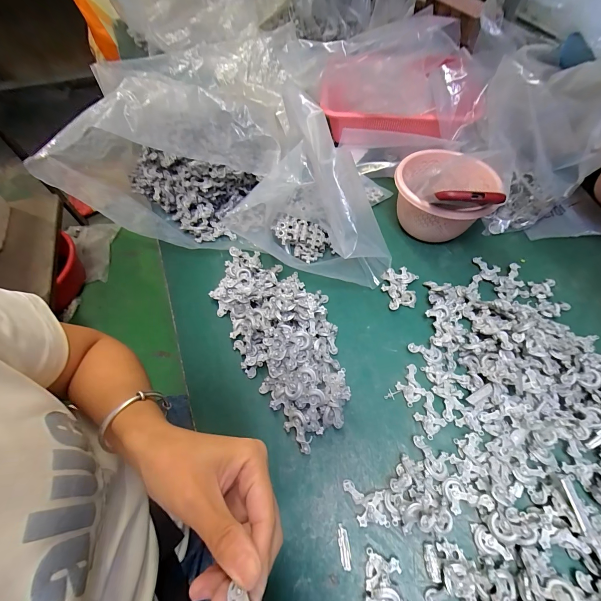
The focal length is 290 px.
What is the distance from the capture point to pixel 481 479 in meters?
0.29

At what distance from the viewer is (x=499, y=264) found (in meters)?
0.44

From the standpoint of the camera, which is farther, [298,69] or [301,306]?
[298,69]

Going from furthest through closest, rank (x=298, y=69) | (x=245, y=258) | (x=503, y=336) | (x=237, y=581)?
(x=298, y=69)
(x=245, y=258)
(x=503, y=336)
(x=237, y=581)

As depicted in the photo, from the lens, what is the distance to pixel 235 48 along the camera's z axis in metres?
0.69

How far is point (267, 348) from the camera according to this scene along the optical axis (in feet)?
1.17

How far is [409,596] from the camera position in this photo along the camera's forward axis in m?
0.25

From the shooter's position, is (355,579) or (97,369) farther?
(97,369)

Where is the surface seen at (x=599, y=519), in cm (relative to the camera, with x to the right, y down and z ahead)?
(27.9, 20.4, 26.9)

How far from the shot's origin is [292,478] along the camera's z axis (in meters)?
0.30

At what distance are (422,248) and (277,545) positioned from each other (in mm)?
438

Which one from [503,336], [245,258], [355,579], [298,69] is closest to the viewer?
[355,579]

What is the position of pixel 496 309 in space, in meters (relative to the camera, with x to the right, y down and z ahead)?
(0.257, 0.012, 0.380)

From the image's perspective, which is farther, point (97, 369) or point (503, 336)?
point (503, 336)

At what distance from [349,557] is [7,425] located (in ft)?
0.95

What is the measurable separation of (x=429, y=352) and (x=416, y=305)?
0.07 meters

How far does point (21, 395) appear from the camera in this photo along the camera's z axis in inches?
8.50

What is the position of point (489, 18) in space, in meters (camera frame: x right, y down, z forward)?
(0.397, -0.592, 0.608)

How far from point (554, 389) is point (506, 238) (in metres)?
0.26

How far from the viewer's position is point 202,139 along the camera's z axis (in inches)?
18.36

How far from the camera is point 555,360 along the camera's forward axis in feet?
1.12

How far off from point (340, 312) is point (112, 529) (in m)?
0.33

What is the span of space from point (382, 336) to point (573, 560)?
265 millimetres
